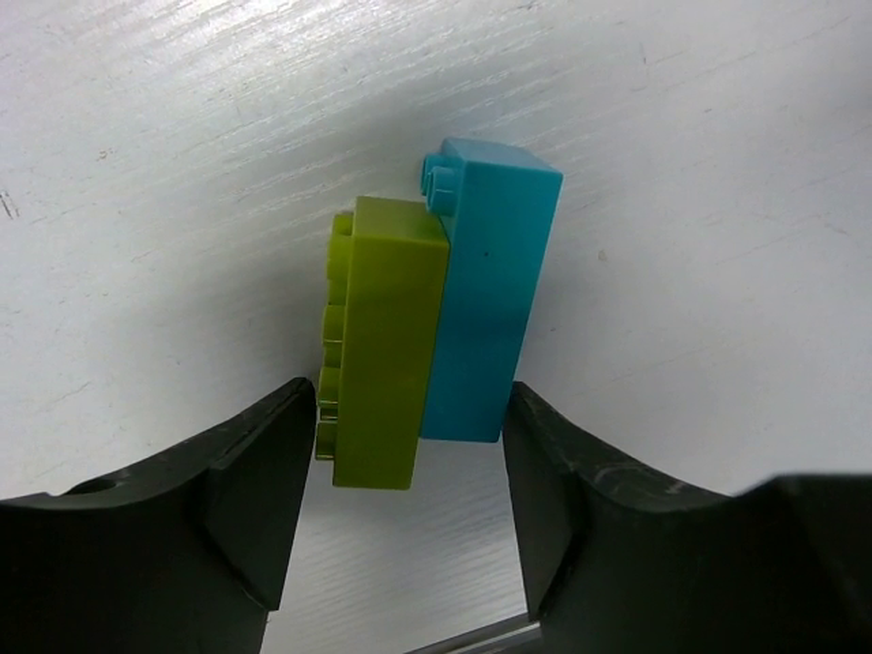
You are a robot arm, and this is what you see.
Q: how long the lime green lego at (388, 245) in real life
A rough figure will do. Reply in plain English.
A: I'd say 7cm.
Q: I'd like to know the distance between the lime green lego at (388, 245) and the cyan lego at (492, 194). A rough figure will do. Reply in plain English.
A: 2cm or so.
